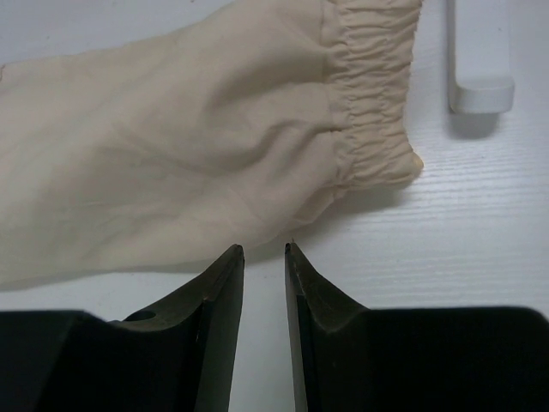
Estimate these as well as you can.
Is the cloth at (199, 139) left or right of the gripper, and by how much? left: 3.4 cm
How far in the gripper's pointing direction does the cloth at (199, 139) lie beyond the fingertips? 5.9 cm
